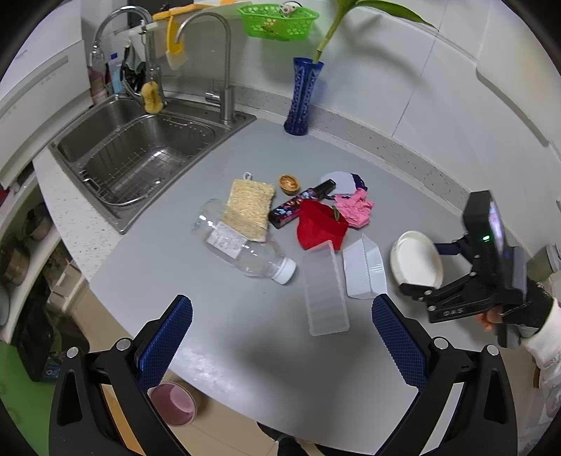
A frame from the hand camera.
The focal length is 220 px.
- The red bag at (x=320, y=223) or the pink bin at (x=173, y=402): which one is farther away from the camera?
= pink bin
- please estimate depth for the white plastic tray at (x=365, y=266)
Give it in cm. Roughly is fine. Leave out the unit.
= 24
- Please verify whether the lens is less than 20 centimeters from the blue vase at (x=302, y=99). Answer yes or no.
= No
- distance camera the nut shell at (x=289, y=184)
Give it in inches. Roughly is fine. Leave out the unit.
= 14
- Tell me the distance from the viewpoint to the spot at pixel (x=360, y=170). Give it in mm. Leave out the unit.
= 410
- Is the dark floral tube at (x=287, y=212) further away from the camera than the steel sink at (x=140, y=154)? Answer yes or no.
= No
